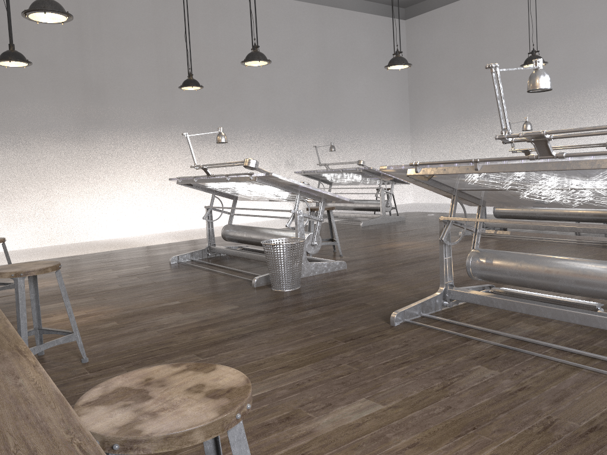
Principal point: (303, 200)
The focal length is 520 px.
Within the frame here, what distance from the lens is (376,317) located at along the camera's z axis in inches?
125

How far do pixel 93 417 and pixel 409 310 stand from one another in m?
2.43

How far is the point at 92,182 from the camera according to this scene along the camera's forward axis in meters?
8.29

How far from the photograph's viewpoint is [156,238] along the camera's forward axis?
8.14 meters

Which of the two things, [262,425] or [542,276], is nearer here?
[262,425]

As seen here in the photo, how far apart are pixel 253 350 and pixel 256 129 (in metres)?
7.71

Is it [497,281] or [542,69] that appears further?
[497,281]

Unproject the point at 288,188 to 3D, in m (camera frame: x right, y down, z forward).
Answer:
(-0.12, -0.10, 4.47)

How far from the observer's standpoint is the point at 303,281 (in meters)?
4.32

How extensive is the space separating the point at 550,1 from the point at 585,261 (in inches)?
337

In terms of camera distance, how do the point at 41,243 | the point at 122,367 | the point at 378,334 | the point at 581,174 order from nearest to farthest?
the point at 581,174, the point at 122,367, the point at 378,334, the point at 41,243

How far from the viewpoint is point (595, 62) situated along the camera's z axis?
9.12m

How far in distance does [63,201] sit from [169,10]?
3681 millimetres

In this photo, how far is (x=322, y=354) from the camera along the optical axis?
102 inches

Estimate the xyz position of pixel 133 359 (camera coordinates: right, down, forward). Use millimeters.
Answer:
(-868, 811, 2674)

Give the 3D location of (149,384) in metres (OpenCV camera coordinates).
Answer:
(-0.29, 0.35, 1.00)

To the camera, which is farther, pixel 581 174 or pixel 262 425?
pixel 581 174

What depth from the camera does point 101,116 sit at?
8.36 m

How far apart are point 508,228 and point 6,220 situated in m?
7.03

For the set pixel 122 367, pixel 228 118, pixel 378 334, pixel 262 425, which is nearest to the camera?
pixel 262 425

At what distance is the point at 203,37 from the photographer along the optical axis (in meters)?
9.39

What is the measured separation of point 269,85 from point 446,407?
350 inches

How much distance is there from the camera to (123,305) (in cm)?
384
